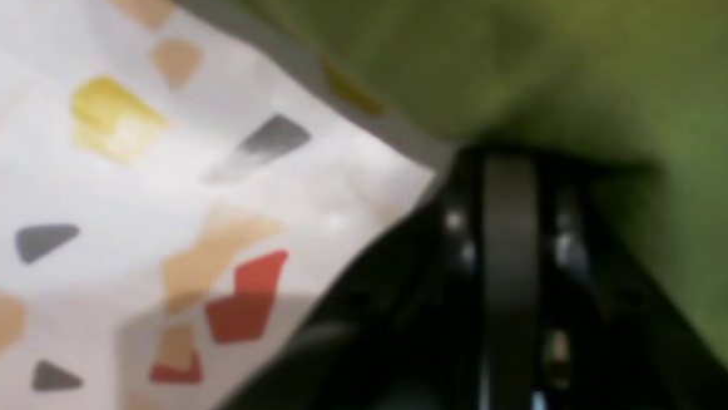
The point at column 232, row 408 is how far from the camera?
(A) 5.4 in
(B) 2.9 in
(B) 2.9 in
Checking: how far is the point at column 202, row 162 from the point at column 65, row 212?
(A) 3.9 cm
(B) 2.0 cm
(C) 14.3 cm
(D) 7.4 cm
(B) 2.0 cm
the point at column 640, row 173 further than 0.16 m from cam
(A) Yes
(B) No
(B) No
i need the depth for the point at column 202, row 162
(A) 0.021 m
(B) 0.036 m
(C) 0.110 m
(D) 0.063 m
(C) 0.110 m
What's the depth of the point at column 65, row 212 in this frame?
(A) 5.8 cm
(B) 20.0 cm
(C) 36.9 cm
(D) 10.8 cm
(D) 10.8 cm
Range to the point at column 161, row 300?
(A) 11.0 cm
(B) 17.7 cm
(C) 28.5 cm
(A) 11.0 cm
